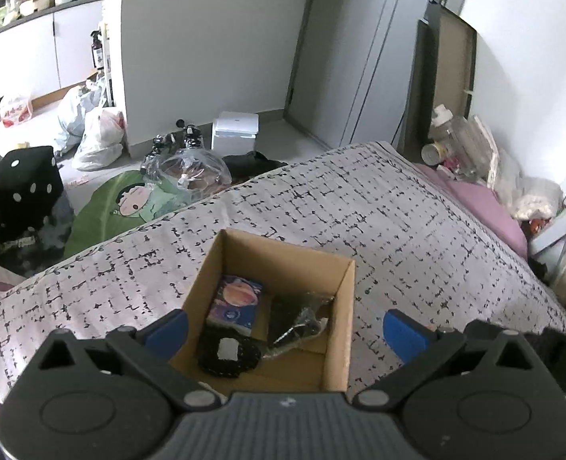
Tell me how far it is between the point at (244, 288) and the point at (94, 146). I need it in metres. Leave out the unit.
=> 1.175
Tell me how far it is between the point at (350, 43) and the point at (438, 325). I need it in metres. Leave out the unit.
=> 1.279
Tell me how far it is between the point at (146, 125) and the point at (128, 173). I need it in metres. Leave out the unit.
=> 0.241
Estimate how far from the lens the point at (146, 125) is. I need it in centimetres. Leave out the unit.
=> 120.6
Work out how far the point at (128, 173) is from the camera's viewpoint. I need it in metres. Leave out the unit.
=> 1.157
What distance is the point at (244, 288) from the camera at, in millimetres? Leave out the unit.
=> 350
